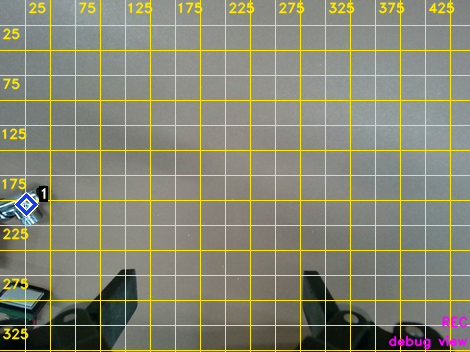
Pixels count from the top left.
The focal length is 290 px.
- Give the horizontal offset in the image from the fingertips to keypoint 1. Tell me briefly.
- 217 mm left to line up with keypoint 1.
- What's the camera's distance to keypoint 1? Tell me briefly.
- Roughly 303 mm.
